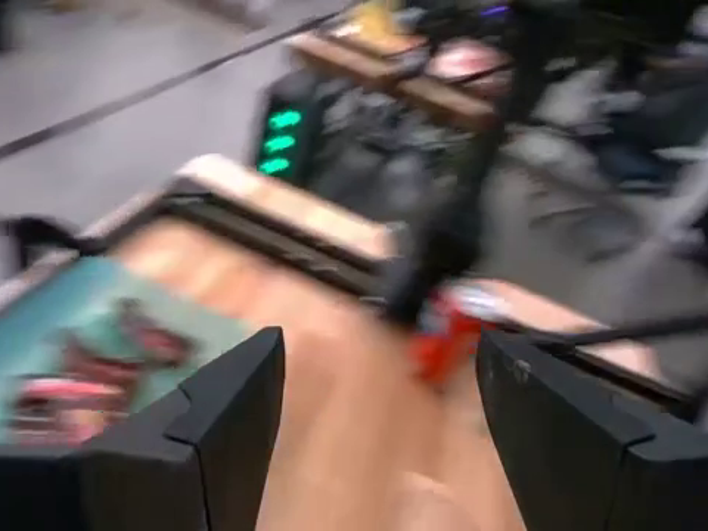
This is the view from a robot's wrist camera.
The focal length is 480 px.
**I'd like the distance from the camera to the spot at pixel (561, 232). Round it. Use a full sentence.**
The estimated depth of the spot at pixel (561, 232) from the camera is 3.0 m.

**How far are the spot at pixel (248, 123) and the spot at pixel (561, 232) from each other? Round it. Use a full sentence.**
The direct distance between the spot at pixel (248, 123) and the spot at pixel (561, 232) works out to 2.1 m.

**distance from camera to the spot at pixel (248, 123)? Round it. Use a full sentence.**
The spot at pixel (248, 123) lies at roughly 2.9 m from the camera.

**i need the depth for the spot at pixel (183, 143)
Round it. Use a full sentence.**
Looking through the camera, the spot at pixel (183, 143) is about 2.5 m away.

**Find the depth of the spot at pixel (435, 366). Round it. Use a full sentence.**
The estimated depth of the spot at pixel (435, 366) from the camera is 0.5 m.

